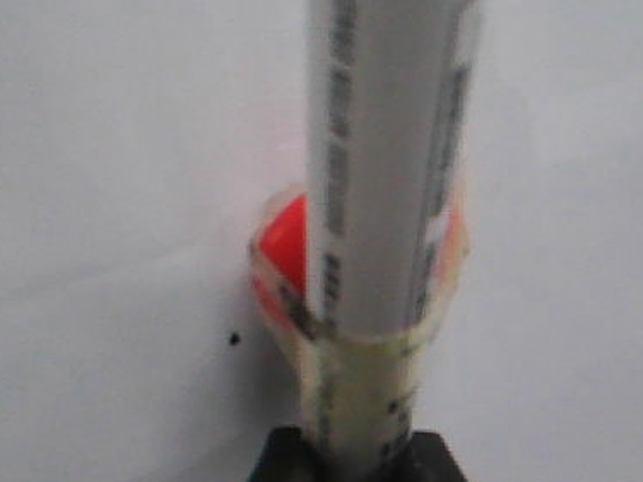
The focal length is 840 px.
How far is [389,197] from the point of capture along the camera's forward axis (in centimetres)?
7.3

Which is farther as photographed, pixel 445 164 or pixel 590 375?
pixel 590 375

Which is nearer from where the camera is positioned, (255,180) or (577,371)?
(255,180)

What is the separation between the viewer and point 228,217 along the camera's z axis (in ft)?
0.38

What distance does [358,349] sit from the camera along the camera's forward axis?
0.285 feet

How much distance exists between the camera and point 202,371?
125 mm

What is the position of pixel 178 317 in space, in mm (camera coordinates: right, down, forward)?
(-20, 11, 120)

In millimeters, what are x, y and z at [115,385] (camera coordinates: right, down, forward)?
(-30, 21, 123)

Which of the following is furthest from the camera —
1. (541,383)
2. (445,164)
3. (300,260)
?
(541,383)

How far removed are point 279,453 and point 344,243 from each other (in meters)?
0.04

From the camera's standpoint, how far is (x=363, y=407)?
9.3cm

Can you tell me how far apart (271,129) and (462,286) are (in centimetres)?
4.0

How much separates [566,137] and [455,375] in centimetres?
4.3

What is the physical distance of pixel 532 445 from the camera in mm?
149

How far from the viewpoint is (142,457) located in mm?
130

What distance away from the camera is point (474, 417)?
0.14 meters

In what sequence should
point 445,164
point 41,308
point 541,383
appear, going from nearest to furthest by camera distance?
point 445,164 < point 41,308 < point 541,383

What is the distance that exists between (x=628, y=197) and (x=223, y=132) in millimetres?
64

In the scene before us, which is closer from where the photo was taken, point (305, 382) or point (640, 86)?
point (305, 382)

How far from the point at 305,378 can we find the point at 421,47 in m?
0.05

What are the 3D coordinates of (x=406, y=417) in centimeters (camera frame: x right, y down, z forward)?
(1.0, 2.1, 9.9)

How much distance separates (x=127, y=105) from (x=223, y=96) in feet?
0.04

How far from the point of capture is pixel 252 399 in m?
0.13
